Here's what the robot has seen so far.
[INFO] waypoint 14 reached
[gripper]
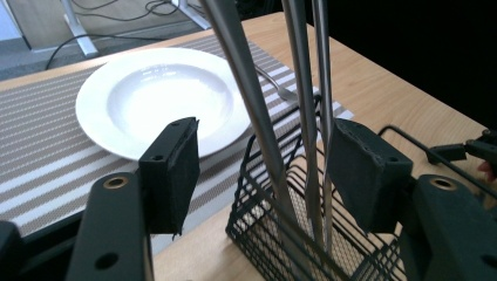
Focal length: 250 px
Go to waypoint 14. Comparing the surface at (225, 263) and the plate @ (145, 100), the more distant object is the plate @ (145, 100).
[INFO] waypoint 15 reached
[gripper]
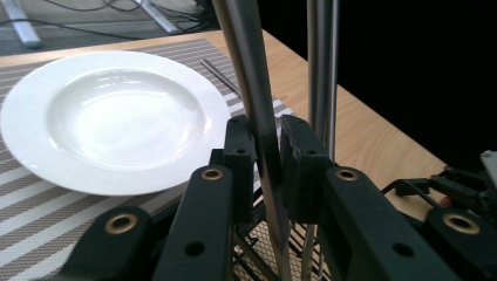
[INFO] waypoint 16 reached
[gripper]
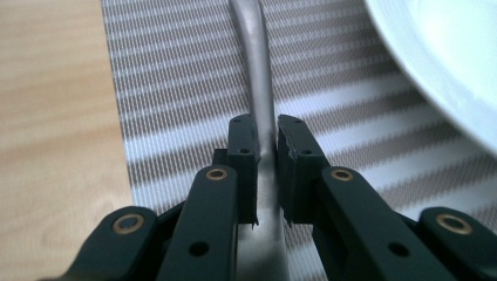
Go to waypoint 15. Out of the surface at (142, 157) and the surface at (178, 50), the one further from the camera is the surface at (178, 50).
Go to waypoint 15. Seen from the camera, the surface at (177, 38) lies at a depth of 17.9 in.
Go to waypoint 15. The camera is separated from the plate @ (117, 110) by 11.4 in.
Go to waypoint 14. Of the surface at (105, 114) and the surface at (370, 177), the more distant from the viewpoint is the surface at (105, 114).
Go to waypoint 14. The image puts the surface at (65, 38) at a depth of 56.9 in.
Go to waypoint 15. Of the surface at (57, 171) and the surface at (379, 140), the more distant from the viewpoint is the surface at (379, 140).
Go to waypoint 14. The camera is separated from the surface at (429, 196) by 2.6 in.
